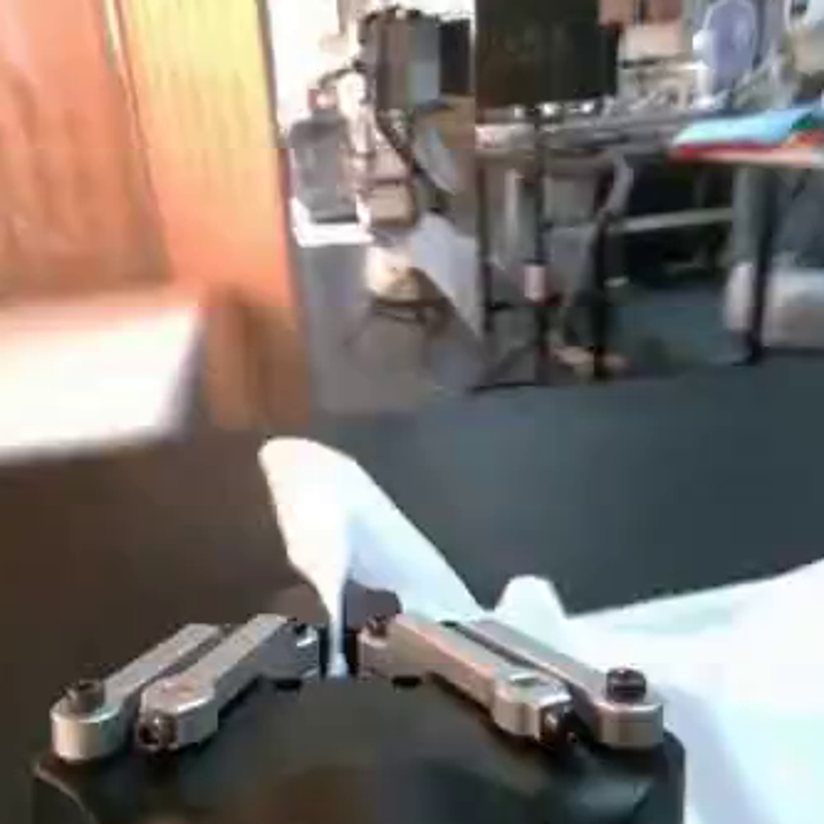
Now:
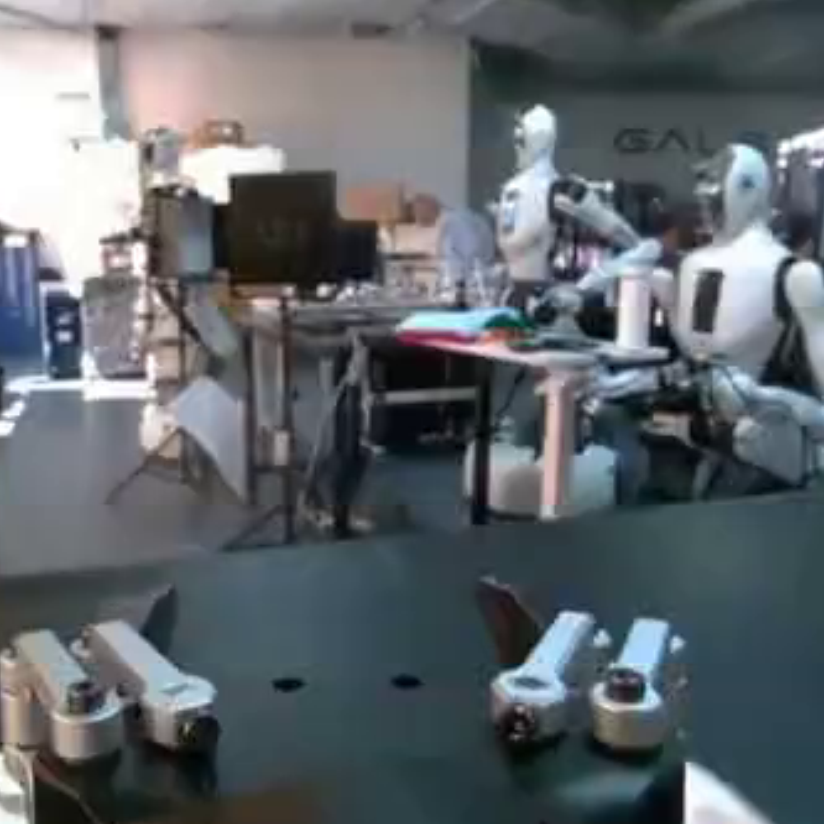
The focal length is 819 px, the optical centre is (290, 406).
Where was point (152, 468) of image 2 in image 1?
[384, 311]
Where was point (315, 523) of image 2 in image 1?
[569, 361]
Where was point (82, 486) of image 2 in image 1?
[316, 332]
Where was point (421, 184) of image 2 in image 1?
out of view
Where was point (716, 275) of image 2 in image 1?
out of view
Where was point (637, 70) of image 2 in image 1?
out of view
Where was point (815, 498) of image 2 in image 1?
out of view
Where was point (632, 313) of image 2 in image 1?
out of view
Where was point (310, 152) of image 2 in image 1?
out of view
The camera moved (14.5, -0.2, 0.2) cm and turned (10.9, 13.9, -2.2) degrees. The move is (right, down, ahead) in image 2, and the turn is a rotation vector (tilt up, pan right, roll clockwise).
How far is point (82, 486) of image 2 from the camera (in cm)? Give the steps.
In image 1: (316, 332)
Lens distortion: small
Corrected for the turn = (316, 332) rotated by (-10.9, -13.9, 2.2) degrees = (114, 486)
Disparity in x = 114 - 82 = 32 px
Pixels from centre = 114 - 290 = -176 px
Depth = (focal length * move right - pixels from centre * move ahead) / disparity = (819 * 14.5 - (-176) * 0.2) / 32 = (11875.5 - (-35.2)) / 32 = 11910.7 / 32 = 372.2 cm
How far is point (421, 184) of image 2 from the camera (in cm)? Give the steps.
In image 1: out of view, so can't triangulate
Depth by eye: about 713.7 cm
